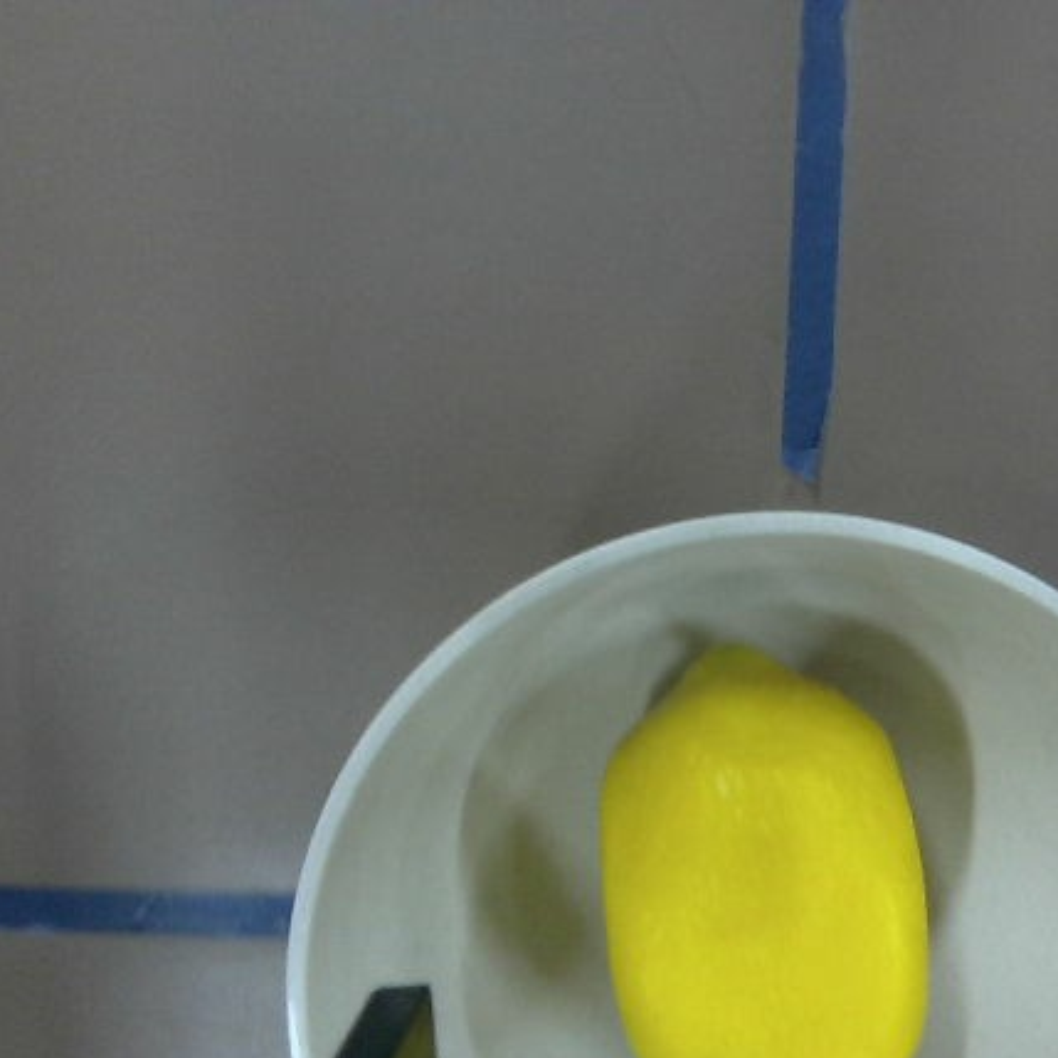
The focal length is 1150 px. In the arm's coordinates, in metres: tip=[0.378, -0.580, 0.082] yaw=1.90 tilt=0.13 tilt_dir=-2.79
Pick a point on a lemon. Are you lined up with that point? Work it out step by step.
Lemon: at (765, 898)
Going straight down, the gripper lands at: (765, 950)
Error right in the picture: about 0.000 m
Error up in the picture: about 0.007 m
Picture right, in the arm's axes = (cos(yaw), sin(yaw)) = (cos(1.90), sin(1.90)) = (-0.323, 0.946)
Picture up, in the arm's axes = (-sin(yaw), cos(yaw)) = (-0.946, -0.323)
Move = error right * picture right + error up * picture up = 0.000 * (-0.323, 0.946) + 0.007 * (-0.946, -0.323) = (-0.007, -0.002) m
Target = tip + move = (0.378, -0.580) + (-0.007, -0.002) = (0.371, -0.582) m
Length of the move = sqrt((-0.007)^2 + (-0.002)^2) = 0.007 m
Lined up (within 0.02 m)? 0.007 < 0.02, so yes
